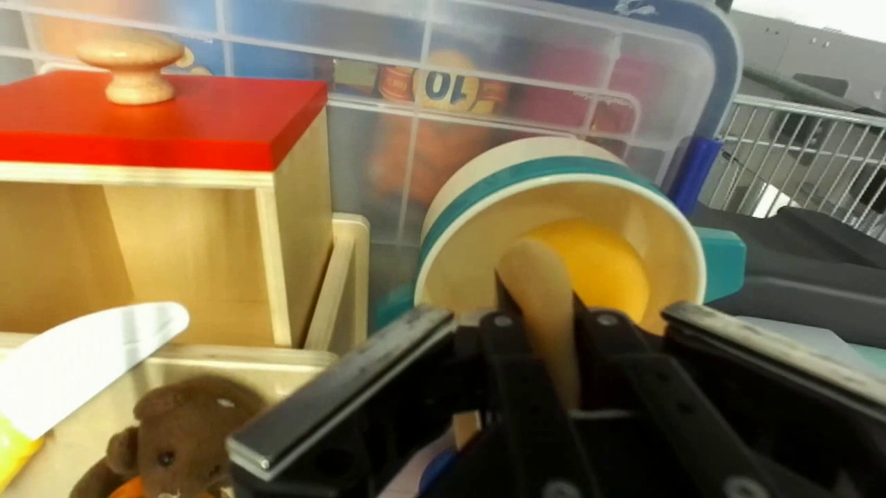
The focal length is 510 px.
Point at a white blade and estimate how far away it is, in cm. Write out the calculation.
Position in the image: (93, 362)
Opposite edges: (65, 324), (109, 384)
Size in pixels = √((109 - 65)² + (384 - 324)²) = 74 px
Physical size ≈ 2.4 cm
Distance from the camera = focal length · physical size / size in pixels = 510 · 2.4 / 74 = 16.5 cm
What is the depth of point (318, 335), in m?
0.199
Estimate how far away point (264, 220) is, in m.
0.156
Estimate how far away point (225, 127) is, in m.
0.157
